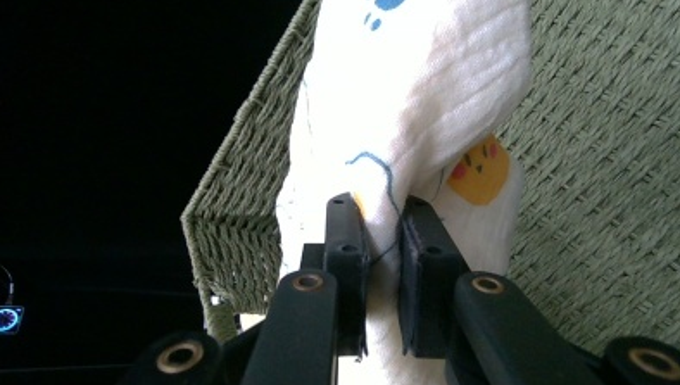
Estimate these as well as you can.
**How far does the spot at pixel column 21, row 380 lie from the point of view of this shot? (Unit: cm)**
102.8 centimetres

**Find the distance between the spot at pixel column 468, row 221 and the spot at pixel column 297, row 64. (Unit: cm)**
18.0 centimetres

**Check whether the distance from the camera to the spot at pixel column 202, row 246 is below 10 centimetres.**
no

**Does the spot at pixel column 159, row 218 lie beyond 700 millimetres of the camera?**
yes

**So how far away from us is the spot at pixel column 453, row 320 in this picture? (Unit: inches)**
2.9 inches

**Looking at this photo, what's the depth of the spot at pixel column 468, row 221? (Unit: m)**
0.118 metres

